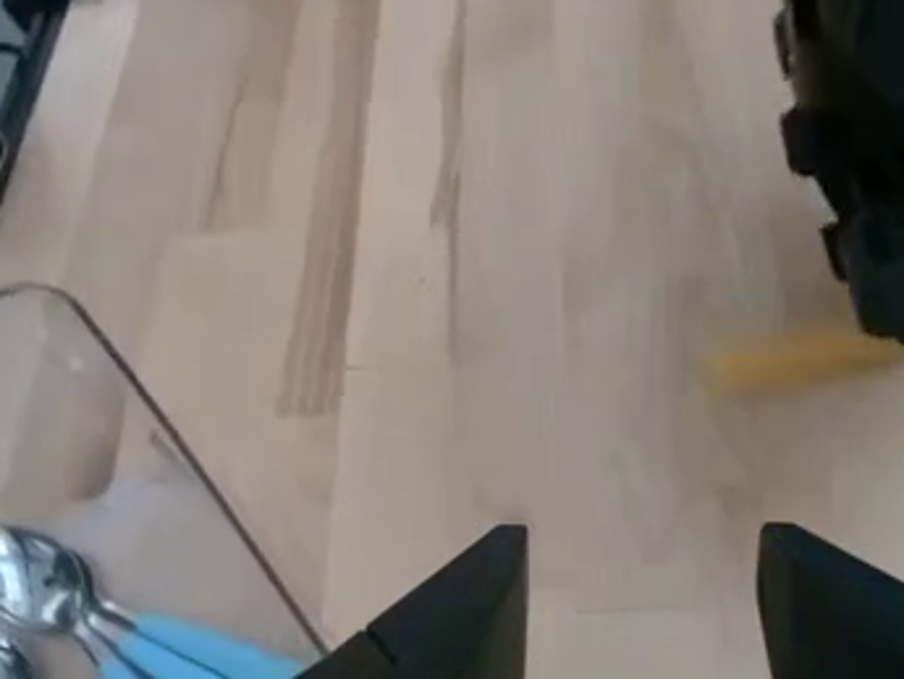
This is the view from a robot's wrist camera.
In a left-right flipped copy of this image, is the light-blue handle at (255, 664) to the left or right of the gripper?
Answer:
Right.
Coming at the light-blue handle from the side opposite the gripper: is that from the right or left in the image?
Answer:
Left.
